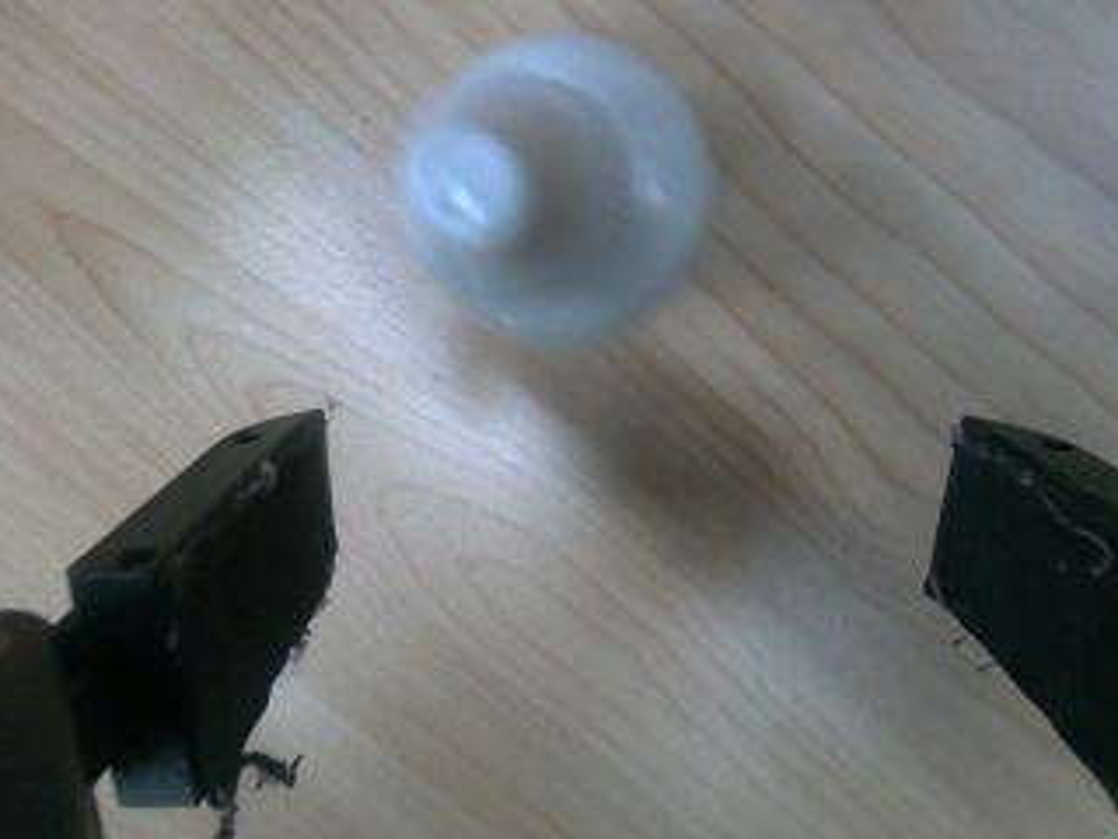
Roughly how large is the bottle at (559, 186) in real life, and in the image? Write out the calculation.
Physical size ≈ 4.7 cm
Endpoints: (462, 78), (660, 299)
Size in pixels = √((660 - 462)² + (299 - 78)²) = 297 px
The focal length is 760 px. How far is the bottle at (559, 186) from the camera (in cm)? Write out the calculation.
Depth = focal length × physical size / size in pixels = 760 × 4.7 / 297 = 12.0 cm
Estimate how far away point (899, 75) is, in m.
0.11
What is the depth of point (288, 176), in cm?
12.6
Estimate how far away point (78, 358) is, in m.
0.14
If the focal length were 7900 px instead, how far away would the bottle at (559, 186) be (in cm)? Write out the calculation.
Depth = focal length × physical size / size in pixels = 7900 × 4.7 / 297 = 125.0 cm
